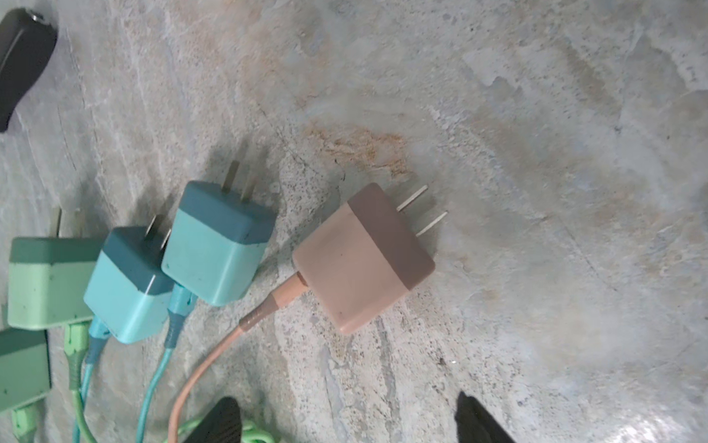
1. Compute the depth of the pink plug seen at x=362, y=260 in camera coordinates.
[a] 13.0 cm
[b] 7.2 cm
a
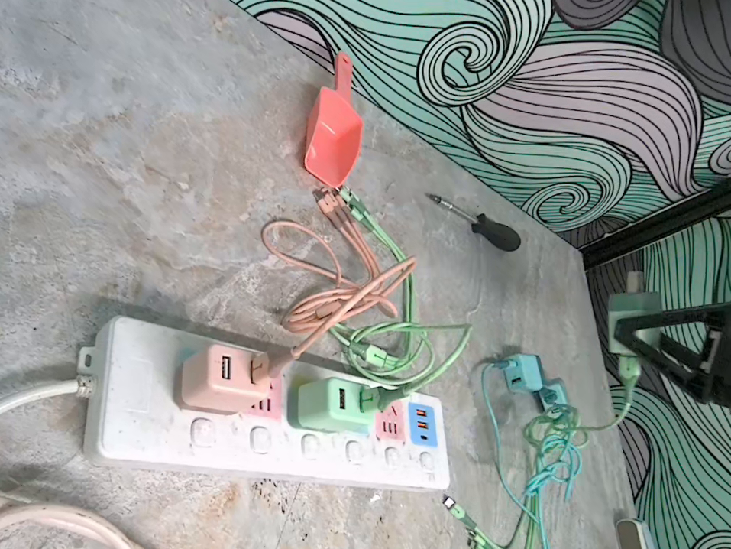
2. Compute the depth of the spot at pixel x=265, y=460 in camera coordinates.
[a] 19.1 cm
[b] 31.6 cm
b
